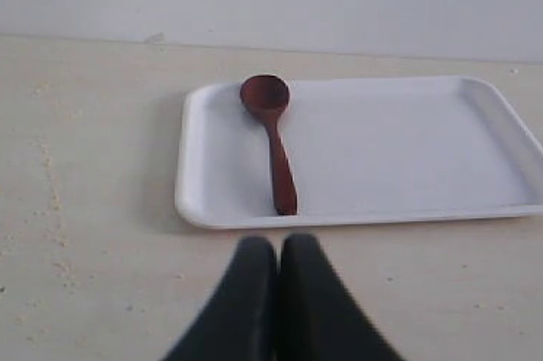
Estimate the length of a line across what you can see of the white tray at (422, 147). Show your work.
Physical size ≈ 26.3 cm
Edges: (179, 157), (538, 145)
Apparent size = √((538 - 179)² + (157 - 145)²) = 359 px
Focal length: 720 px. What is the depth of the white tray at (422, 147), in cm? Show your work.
Depth = focal length × physical size / apparent size = 720 × 26.3 / 359 = 52.7 cm
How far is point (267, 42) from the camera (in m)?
0.70
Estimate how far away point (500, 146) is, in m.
0.55
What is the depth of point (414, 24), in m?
0.68
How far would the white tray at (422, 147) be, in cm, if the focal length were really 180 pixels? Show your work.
Depth = focal length × physical size / apparent size = 180 × 26.3 / 359 = 13.2 cm
